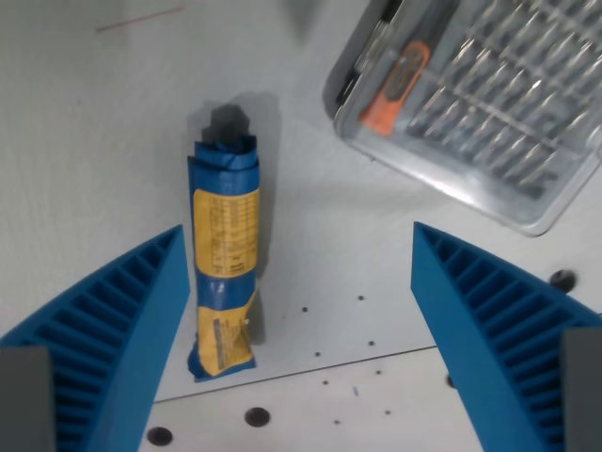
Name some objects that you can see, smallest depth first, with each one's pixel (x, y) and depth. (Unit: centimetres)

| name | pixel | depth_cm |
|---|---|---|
| blue and yellow packet | [224, 180] | 28.1 |
| orange screwdriver handle | [380, 117] | 28.4 |
| clear plastic case | [490, 104] | 28.6 |

